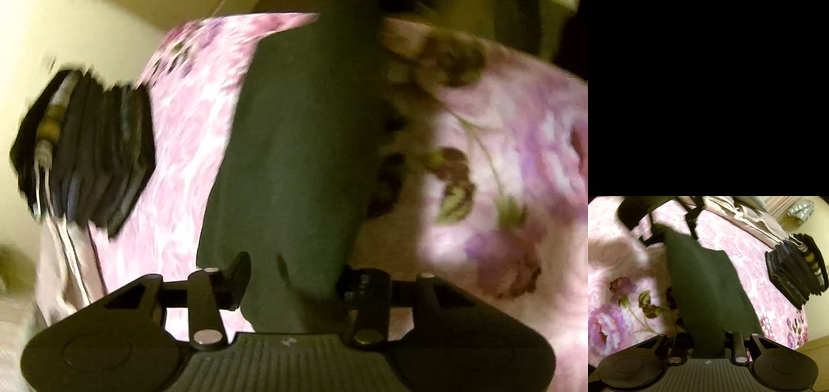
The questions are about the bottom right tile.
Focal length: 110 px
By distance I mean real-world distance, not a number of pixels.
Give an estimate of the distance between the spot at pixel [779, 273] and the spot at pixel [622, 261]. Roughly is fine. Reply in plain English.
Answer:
Best guess: 57 centimetres.
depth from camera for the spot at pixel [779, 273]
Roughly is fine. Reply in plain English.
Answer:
41 centimetres from the camera.
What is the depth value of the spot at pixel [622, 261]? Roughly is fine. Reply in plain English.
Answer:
Its depth is about 20 centimetres.
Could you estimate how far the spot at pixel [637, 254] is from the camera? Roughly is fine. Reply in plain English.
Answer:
Looks like 22 centimetres.
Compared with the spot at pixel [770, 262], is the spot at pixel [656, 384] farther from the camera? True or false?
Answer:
False
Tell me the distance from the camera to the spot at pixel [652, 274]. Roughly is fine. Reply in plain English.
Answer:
Its depth is about 23 centimetres.
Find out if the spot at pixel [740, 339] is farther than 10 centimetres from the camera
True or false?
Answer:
False
